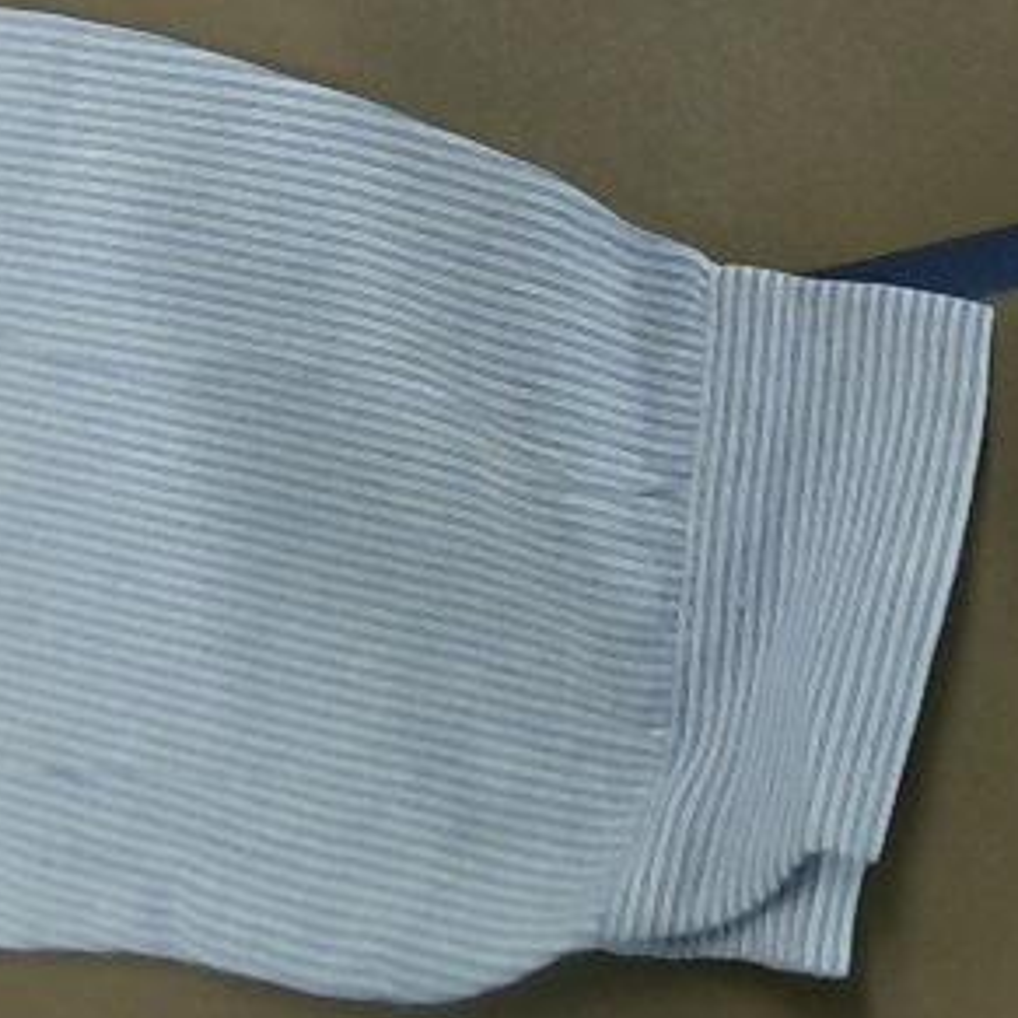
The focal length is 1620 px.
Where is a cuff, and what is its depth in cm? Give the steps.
Pixel: (841, 432)
Edges: (745, 961), (858, 284)
Apparent size = √((858 − 745)² + (961 − 284)²) = 686 px
Physical size ≈ 10.2 cm
Depth = focal length × physical size ÷ apparent size = 1620 × 10.2 ÷ 686 = 24.1 cm
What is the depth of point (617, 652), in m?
0.245
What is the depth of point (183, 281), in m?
0.256
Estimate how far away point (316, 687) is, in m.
0.251
